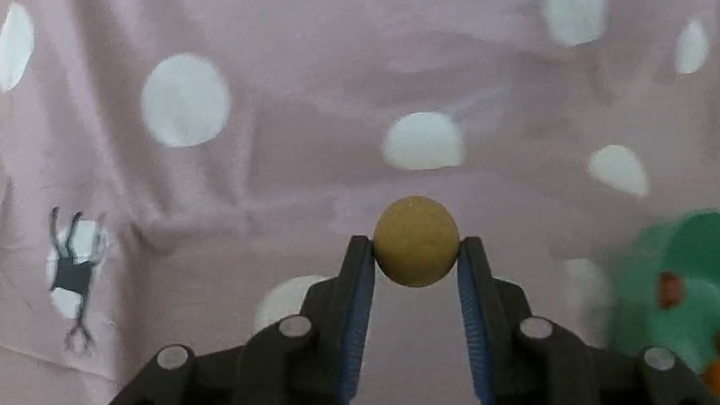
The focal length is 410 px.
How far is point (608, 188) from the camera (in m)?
0.358
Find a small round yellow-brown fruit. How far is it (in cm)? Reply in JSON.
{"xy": [417, 242], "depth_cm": 11.2}
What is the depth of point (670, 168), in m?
0.392
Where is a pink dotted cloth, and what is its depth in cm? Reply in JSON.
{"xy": [286, 85], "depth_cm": 30.4}
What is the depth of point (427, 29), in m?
0.300
